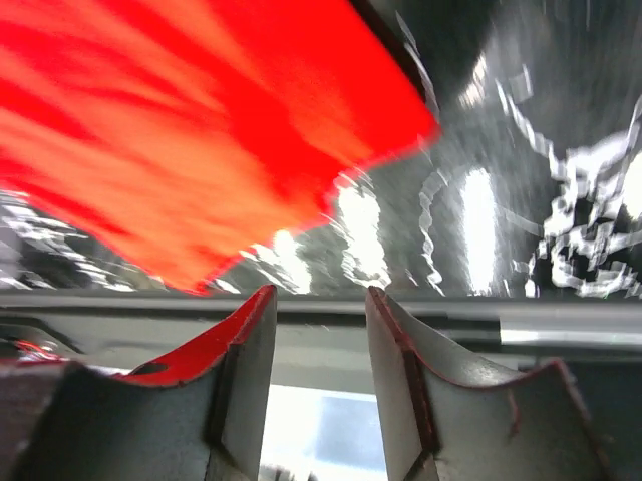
Q1. For this image, determine the depth of the surface at column 262, row 231. Round it.
A1. It's 9 in away.

Q2. For this image, determine the depth of the surface at column 181, row 287. Round it.
A2. It's 11 in away.

Q3. For this image, determine the depth of the surface at column 235, row 236. Round it.
A3. It's 9 in away.

Q4. For this image, determine the depth of the surface at column 195, row 329. Round it.
A4. It's 14 in away.

Q5. For this image, determine the depth of the surface at column 294, row 55. Round it.
A5. It's 5 in away.

Q6. For this image, determine the depth of the surface at column 342, row 147. Round it.
A6. It's 6 in away.

